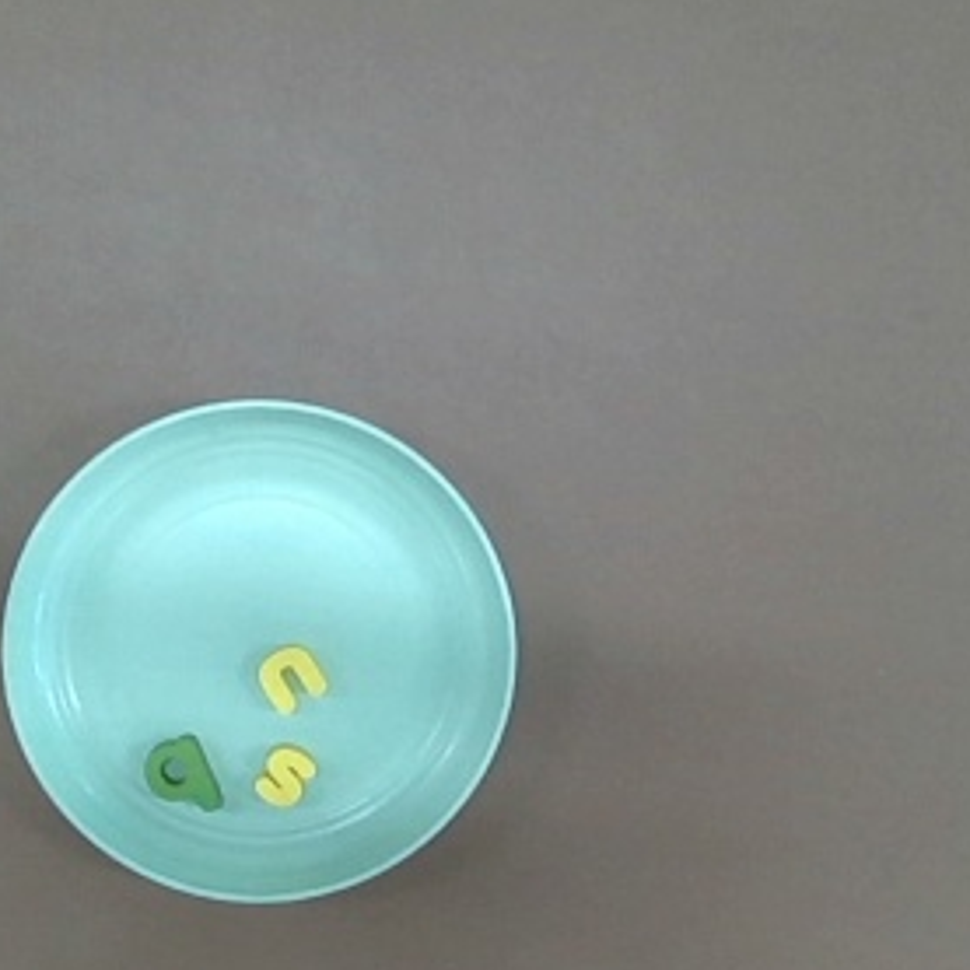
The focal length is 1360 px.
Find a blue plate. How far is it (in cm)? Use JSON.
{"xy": [260, 614], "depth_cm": 54.5}
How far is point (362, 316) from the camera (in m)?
0.53
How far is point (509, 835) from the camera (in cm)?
56.9
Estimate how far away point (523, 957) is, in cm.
57.7
